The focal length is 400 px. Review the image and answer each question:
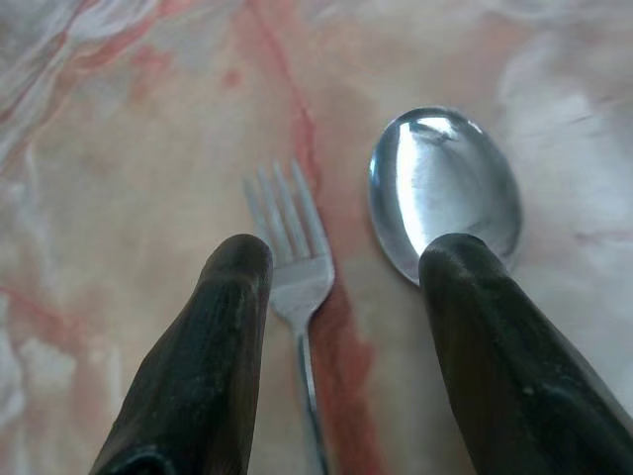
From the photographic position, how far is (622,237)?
3.90 inches

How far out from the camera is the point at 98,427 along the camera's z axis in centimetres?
13.5

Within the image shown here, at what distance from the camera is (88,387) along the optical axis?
0.144 meters

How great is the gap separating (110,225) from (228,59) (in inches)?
3.88

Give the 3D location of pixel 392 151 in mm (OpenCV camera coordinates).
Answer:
(23, -27, 125)

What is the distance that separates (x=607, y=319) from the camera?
0.093 m

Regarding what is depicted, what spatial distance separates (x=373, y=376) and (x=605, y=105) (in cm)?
10.4

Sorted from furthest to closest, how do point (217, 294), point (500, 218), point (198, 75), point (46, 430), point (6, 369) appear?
point (198, 75) > point (6, 369) > point (46, 430) > point (500, 218) > point (217, 294)

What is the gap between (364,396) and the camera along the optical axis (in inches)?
4.18

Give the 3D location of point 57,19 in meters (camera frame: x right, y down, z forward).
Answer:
(-0.208, -0.175, 0.312)

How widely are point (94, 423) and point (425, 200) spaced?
135mm

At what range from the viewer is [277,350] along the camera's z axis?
0.121 m

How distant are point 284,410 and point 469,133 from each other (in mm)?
100

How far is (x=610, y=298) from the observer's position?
3.73 inches

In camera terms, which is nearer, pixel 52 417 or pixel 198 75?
pixel 52 417

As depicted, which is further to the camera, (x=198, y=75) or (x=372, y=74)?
(x=198, y=75)

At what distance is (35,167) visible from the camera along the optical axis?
0.743 feet

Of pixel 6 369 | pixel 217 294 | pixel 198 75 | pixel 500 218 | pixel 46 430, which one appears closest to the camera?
pixel 217 294

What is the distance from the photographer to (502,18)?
0.143 metres

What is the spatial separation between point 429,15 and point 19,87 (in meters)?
0.291

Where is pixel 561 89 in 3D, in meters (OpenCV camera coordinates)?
(0.076, -0.047, 0.122)

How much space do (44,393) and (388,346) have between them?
136mm

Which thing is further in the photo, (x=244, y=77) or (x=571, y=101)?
(x=244, y=77)
